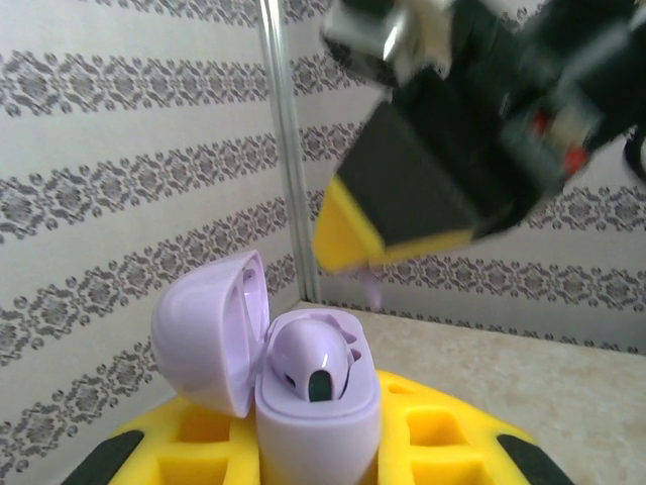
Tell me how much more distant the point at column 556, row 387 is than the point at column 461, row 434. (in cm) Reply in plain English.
Behind the point at column 461, row 434, at a greater camera distance, sits the point at column 556, row 387, by 48 cm.
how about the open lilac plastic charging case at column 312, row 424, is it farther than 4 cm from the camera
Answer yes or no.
yes
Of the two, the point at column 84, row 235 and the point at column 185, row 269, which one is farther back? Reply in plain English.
Of the point at column 84, row 235 and the point at column 185, row 269, the one farther from the camera is the point at column 185, row 269.
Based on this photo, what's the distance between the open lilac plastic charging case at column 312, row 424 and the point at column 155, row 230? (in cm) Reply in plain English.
Measured in 3D, the distance from the open lilac plastic charging case at column 312, row 424 to the point at column 155, row 230 is 61 cm.
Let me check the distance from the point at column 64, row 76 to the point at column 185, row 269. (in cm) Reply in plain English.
The point at column 185, row 269 lies at a distance from the point at column 64, row 76 of about 32 cm.
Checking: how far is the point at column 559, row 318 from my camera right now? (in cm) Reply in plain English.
Relative to the camera, the point at column 559, row 318 sits at a depth of 69 cm.
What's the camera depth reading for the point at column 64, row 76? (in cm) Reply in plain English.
From where the picture was taken, the point at column 64, row 76 is about 49 cm away.
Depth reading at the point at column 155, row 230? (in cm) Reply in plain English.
By my estimate, the point at column 155, row 230 is 61 cm from the camera.
